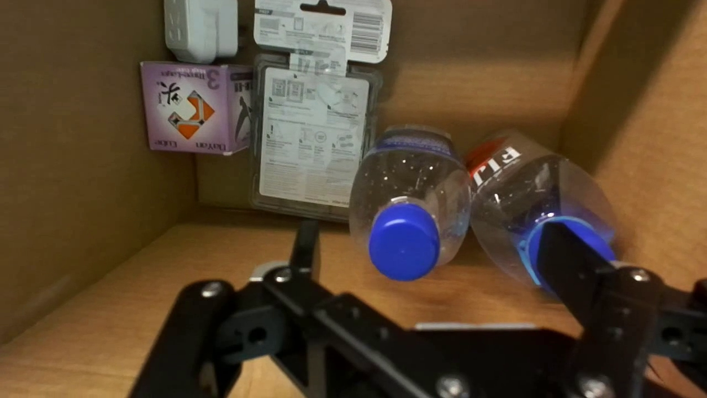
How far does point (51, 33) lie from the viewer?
0.208m

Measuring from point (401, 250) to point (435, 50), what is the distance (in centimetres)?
20.4

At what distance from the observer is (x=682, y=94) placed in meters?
0.188

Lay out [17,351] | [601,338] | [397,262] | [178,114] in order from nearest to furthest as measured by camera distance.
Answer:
1. [601,338]
2. [397,262]
3. [17,351]
4. [178,114]

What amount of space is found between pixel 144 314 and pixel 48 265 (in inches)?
2.21

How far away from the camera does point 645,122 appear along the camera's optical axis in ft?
0.704

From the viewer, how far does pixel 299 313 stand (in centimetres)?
9.6

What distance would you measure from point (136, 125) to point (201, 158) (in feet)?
0.258

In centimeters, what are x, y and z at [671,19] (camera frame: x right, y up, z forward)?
(15.7, 9.0, 20.1)

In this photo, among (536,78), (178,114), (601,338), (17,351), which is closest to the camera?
(601,338)

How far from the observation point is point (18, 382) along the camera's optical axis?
16.9 cm

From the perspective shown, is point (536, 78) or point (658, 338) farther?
point (536, 78)

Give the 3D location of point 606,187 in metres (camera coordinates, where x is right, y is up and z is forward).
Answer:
(0.153, 0.008, 0.248)

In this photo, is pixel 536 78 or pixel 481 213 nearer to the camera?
pixel 481 213

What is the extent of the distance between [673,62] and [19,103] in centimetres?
31.5

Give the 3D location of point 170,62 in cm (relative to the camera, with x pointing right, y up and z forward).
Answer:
(-13.2, 9.8, 28.9)

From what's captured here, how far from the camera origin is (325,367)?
0.321 ft

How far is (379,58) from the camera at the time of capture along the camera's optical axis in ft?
0.970

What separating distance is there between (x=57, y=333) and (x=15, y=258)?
4.2 centimetres

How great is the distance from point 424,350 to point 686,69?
0.198 m

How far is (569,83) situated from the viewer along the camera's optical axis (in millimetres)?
307

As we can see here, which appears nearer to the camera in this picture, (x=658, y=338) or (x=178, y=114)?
(x=658, y=338)

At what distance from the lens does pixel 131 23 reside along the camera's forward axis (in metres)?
0.268
